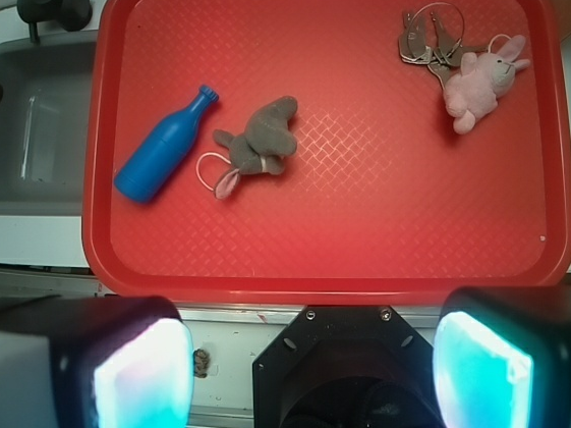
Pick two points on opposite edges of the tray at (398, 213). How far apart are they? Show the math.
True span ~ 42.6 cm
Edge pixels: (89, 130), (568, 130)
Apparent span = 568 - 89 = 479 px
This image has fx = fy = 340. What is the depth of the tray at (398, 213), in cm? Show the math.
Distance = focal length * true span / apparent span = 340 * 42.6 / 479 = 30.2 cm
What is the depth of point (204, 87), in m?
0.284
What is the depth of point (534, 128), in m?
0.293
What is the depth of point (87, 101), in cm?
31.5
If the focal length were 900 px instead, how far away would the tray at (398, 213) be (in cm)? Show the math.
Distance = focal length * true span / apparent span = 900 * 42.6 / 479 = 80.0 cm
